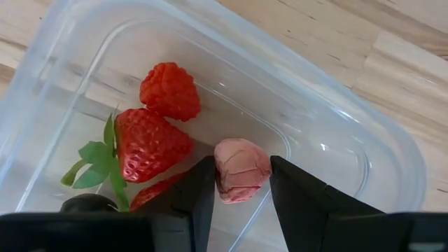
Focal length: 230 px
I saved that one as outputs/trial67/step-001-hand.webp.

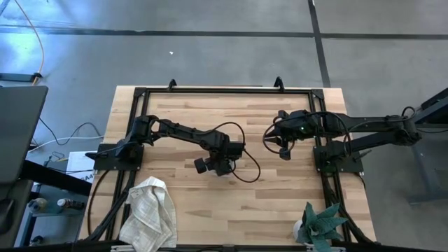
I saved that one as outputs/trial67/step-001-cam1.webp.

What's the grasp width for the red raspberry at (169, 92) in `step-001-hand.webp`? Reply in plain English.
I'd put it at 28 millimeters.
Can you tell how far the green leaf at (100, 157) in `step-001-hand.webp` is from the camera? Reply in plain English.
It's roughly 117 millimeters from the lens.
